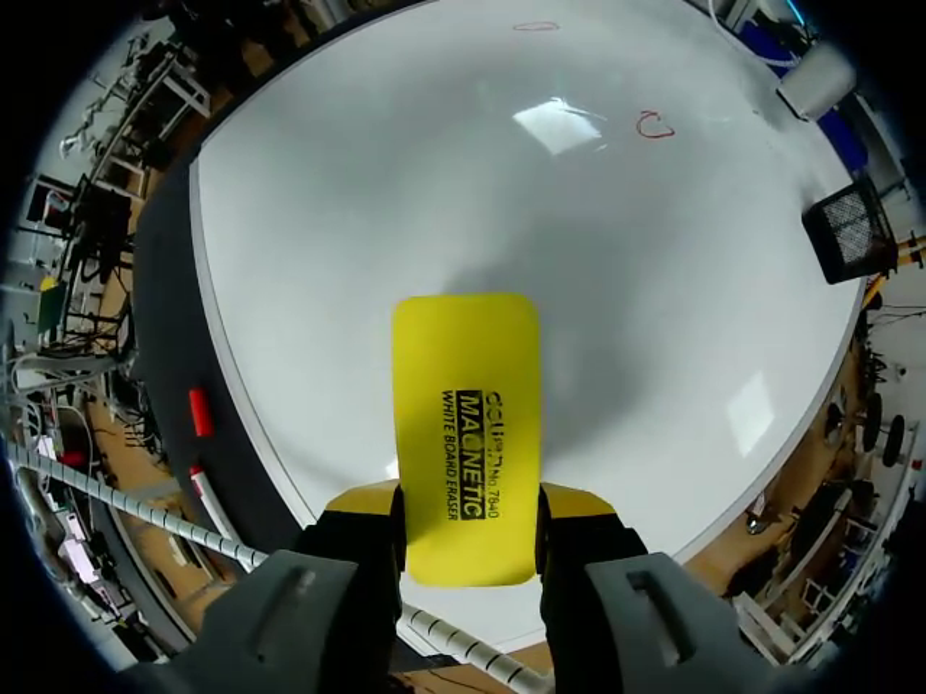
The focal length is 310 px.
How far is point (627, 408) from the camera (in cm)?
14.4
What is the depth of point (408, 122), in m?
0.16
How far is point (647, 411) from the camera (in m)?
0.14
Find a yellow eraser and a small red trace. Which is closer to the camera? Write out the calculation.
Yellow eraser: at (465, 350), depth ≈ 8.9 cm
Small red trace: at (651, 126), depth ≈ 14.5 cm
Compare the depths: 8.9 < 14.5
Closer: yellow eraser
